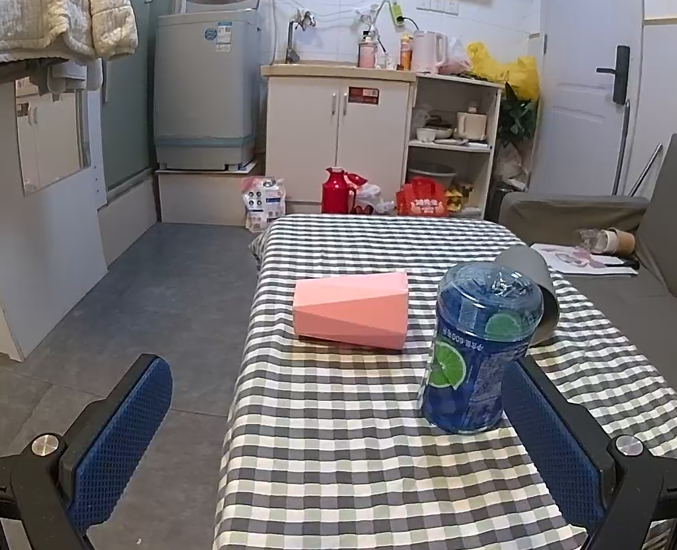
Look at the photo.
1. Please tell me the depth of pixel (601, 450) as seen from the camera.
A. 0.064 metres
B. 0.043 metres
A.
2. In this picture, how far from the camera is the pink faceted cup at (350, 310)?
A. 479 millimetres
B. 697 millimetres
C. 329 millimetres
C.
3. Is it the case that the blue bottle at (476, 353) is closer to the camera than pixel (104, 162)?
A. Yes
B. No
A.
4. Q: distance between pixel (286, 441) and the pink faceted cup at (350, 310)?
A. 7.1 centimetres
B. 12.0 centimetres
B.
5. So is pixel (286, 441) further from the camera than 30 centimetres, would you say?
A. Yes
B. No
B.
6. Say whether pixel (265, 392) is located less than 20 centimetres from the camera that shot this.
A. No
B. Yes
A.
